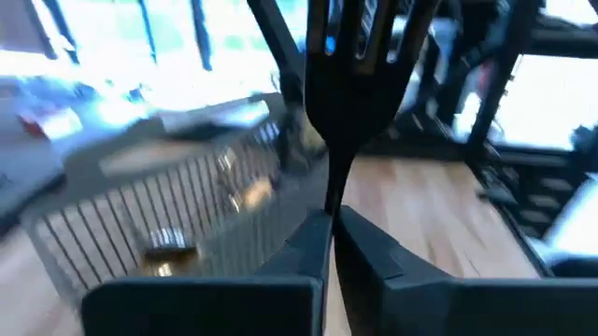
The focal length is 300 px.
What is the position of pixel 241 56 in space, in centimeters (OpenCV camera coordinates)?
(-63.7, -121.2, 318.7)

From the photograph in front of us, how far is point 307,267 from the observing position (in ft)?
0.207

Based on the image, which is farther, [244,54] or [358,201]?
[244,54]

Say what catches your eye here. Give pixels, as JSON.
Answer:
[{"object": "black fork", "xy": [353, 64]}]

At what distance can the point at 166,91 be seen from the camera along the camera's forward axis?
2.960m

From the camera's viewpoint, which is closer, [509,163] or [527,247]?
[527,247]

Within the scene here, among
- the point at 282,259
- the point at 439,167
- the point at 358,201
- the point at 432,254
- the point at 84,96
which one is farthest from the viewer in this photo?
the point at 84,96

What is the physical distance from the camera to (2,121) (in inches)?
88.29

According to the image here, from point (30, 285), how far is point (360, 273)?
48.8 cm

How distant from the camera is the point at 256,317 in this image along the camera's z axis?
0.115 feet

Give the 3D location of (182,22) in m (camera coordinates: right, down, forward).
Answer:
(-1.197, -1.490, 3.014)

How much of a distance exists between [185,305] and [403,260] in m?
0.048

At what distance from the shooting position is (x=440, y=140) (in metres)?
0.626

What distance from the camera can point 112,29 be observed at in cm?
305.6

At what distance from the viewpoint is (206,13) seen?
296.5 cm

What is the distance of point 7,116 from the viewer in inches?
92.43

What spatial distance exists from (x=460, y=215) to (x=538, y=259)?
0.122 metres
